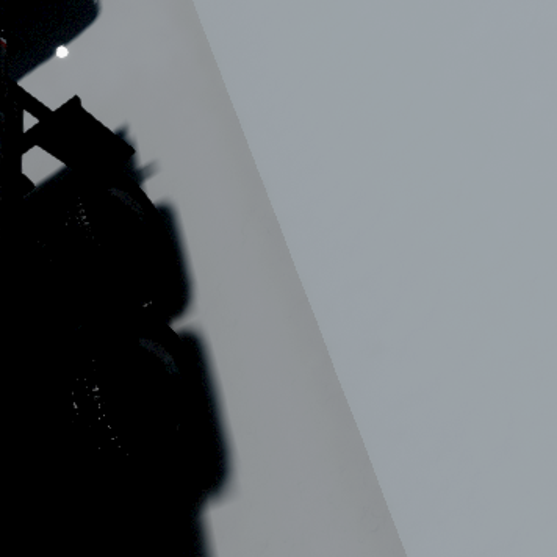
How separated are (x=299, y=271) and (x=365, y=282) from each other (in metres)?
0.40

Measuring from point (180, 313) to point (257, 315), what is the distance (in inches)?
26.7

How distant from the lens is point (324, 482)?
120 inches

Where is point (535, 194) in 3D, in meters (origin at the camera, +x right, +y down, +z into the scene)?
(1.27, -0.43, 2.56)

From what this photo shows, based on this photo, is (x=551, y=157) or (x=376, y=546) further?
(x=376, y=546)

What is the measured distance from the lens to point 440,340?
2544 millimetres

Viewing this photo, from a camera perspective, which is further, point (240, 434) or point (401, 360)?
point (240, 434)

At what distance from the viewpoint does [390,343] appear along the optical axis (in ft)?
8.64

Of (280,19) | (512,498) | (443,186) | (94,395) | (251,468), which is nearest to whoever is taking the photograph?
(512,498)

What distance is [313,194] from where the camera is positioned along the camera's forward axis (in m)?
3.14

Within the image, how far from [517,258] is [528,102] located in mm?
907

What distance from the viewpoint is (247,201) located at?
397 centimetres

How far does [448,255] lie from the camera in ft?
8.71

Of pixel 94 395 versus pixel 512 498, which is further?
pixel 94 395

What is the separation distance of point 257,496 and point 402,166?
214 centimetres

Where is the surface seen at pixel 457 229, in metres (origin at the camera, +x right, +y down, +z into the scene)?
(0.92, -0.27, 2.68)

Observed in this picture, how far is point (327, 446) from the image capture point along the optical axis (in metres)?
3.10

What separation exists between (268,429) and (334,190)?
5.07 ft

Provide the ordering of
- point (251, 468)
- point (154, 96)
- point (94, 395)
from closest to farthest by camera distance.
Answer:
point (94, 395), point (251, 468), point (154, 96)

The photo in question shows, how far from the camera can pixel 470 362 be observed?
2.45 meters

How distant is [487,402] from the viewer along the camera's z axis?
2.38 m

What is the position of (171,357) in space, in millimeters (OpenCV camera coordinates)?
(-713, 501, 3321)

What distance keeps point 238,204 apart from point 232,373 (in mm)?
1336
